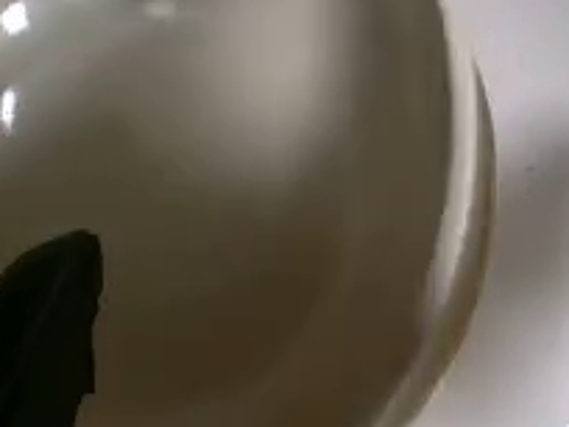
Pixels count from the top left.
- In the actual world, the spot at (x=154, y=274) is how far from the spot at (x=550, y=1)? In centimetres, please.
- 10.9 centimetres
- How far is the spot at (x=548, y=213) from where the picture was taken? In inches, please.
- 8.0 inches
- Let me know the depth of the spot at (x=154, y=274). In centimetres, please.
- 20.3 centimetres
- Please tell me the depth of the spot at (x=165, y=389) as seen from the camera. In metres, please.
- 0.197 metres
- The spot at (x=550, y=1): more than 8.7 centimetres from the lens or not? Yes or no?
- yes
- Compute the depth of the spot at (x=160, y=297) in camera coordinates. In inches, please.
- 8.0 inches
